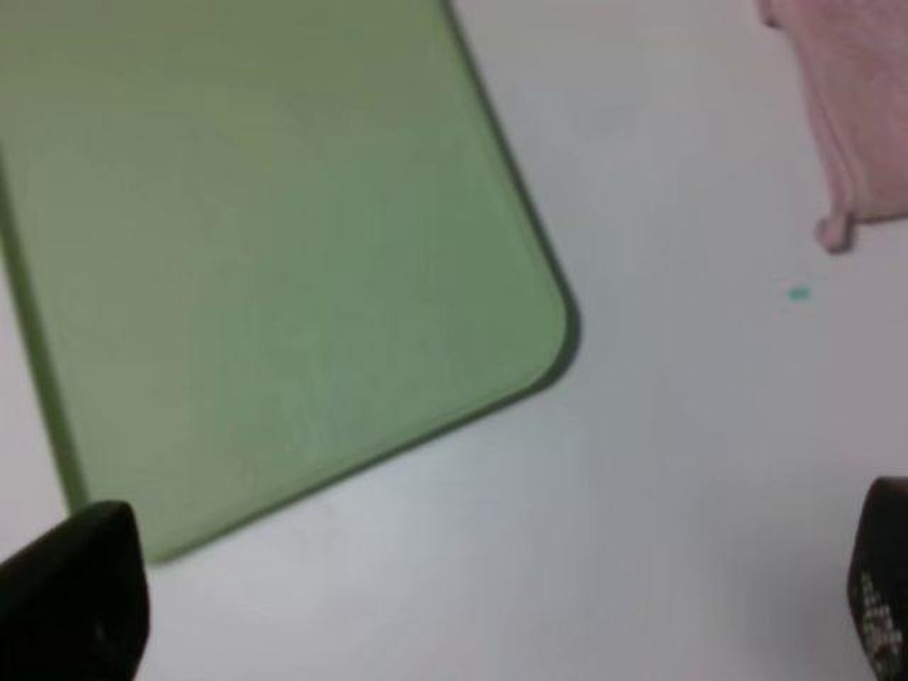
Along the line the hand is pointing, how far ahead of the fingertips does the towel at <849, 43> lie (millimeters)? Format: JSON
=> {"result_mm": 306}
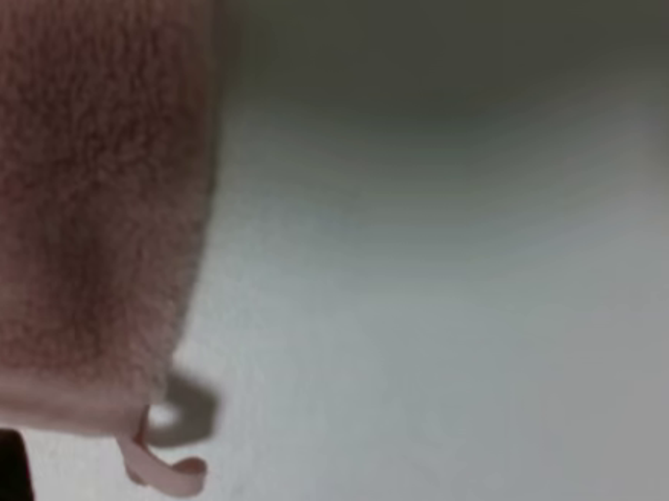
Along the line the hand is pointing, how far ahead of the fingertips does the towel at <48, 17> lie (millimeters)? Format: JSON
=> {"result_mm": 50}
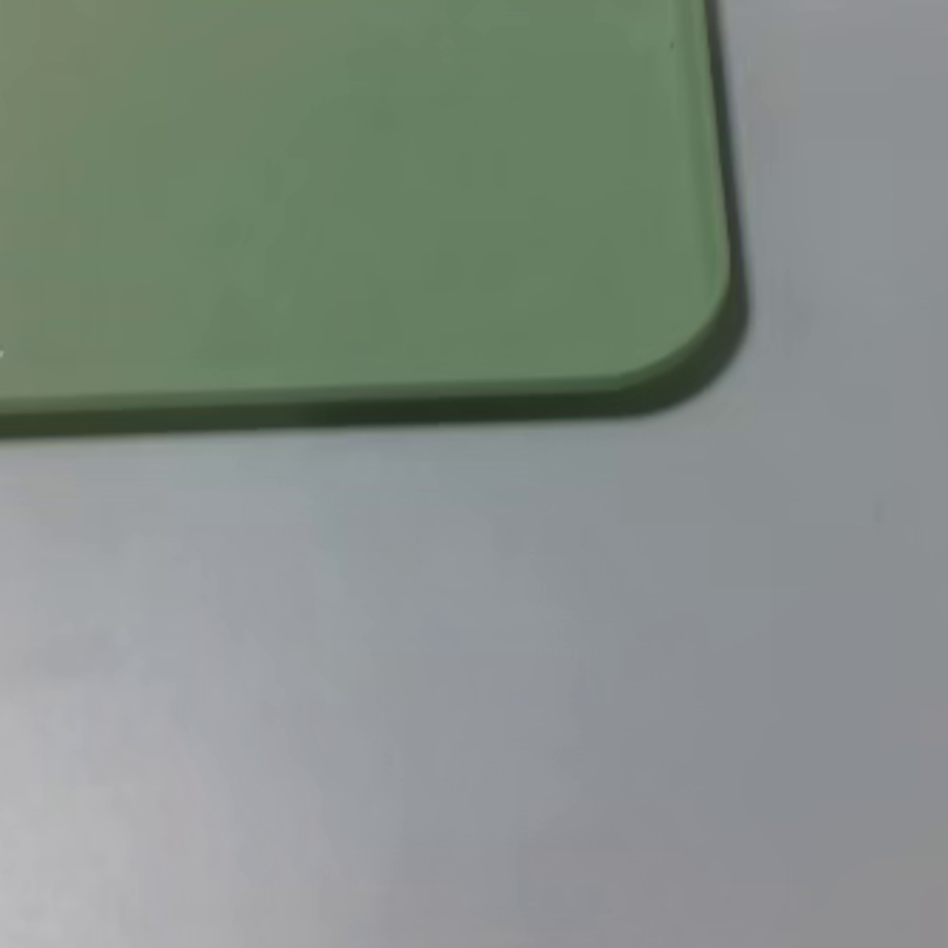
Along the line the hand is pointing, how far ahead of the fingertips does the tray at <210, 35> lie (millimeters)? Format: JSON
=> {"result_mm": 336}
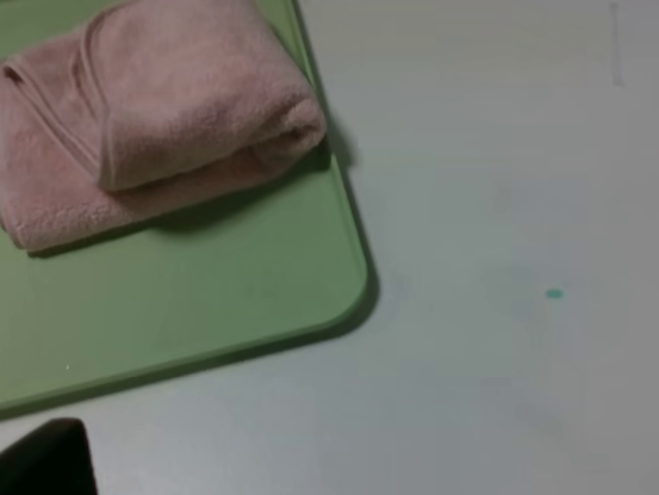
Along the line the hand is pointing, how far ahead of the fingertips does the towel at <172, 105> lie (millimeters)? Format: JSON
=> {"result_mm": 309}
